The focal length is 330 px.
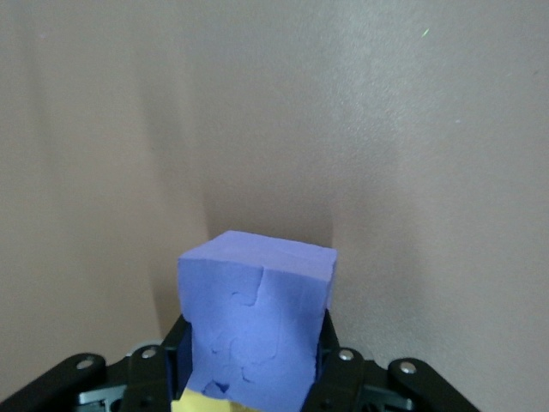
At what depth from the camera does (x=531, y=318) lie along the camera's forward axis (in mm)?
175

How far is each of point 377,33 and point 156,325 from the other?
22.3cm

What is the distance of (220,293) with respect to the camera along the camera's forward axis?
13.4cm

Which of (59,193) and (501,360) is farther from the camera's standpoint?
(59,193)

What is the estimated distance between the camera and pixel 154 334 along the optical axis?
8.83 inches

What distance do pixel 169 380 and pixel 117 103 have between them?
176mm

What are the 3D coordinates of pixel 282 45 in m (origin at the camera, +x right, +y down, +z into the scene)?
(0.003, -0.092, 0.186)

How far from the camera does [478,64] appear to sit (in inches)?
6.57

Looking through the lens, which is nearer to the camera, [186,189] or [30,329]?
[186,189]

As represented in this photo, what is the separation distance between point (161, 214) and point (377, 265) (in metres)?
0.14

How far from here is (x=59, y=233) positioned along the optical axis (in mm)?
231

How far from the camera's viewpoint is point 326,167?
0.618ft

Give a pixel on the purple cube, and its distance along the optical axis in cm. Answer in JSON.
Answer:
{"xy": [256, 322], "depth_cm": 13.3}

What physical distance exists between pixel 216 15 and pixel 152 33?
42 mm

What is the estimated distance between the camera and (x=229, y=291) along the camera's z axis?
0.13m

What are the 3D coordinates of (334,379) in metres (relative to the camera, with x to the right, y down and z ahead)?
(0.017, 0.051, 0.098)

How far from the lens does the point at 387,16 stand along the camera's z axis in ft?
0.57
